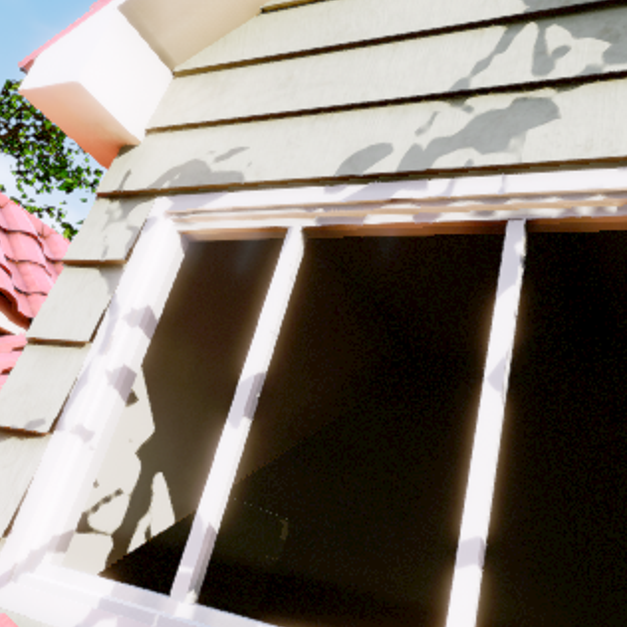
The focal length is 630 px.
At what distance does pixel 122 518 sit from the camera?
210cm

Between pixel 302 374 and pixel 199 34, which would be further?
pixel 302 374

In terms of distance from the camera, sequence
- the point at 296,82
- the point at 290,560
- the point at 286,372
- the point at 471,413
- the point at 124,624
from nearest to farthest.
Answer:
the point at 124,624 → the point at 296,82 → the point at 286,372 → the point at 471,413 → the point at 290,560

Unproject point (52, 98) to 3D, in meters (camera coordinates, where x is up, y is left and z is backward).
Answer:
(0.66, 0.79, -2.02)

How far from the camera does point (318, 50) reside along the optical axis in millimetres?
1930

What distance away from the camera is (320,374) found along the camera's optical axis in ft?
10.3

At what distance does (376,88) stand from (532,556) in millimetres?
6363

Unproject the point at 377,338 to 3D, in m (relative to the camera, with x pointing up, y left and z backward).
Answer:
(-0.14, -0.39, -3.68)

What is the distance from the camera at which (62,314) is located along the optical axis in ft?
6.16

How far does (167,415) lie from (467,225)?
4.24 ft

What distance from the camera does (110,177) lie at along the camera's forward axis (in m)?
2.09

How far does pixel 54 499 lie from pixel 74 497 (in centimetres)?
4

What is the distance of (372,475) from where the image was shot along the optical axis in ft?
24.0

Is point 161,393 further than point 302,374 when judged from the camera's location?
No

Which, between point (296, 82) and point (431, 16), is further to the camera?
point (296, 82)

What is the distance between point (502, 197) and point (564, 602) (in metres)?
6.83

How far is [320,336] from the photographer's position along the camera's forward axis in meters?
3.12

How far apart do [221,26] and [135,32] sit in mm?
280

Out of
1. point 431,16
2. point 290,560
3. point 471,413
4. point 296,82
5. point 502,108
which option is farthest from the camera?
point 290,560

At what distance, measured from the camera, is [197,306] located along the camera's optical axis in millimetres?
2356

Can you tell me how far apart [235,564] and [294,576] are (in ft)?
13.7

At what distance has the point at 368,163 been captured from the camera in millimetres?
1605

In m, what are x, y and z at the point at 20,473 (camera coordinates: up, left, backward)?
(-0.39, 0.71, -1.67)
